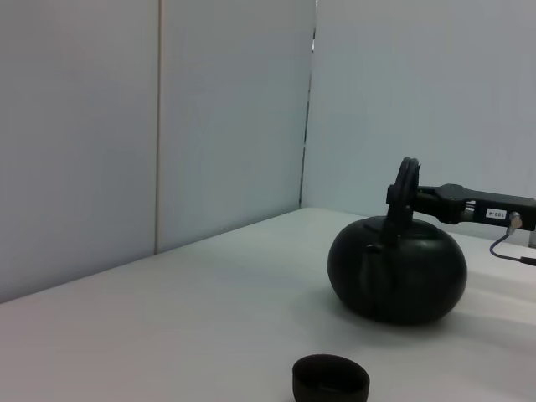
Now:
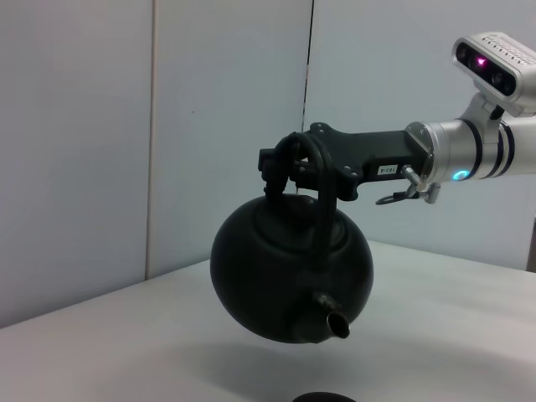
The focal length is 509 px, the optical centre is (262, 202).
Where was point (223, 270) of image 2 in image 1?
moved
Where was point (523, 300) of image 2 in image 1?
[524, 274]
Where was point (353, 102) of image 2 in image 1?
[358, 80]
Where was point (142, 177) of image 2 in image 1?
[151, 154]
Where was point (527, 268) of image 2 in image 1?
[529, 244]
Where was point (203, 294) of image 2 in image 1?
[210, 267]
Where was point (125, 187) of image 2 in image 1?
[134, 163]
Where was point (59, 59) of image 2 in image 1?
[69, 38]
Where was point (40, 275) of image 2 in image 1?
[54, 248]
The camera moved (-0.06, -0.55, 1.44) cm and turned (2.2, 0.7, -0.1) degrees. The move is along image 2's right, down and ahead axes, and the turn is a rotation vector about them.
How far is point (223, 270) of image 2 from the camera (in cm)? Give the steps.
Same point in image 1: it moved, so can't triangulate
Depth ≈ 37.2 cm
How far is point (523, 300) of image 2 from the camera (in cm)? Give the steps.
Same point in image 1: (524, 274)
Lens distortion: small
Corrected for the turn = (524, 274) rotated by (-2.2, -0.7, 0.1) degrees = (518, 294)
Shift in y = 294 - 300 = -6 px, too small to triangulate
Depth ≈ 64.6 cm
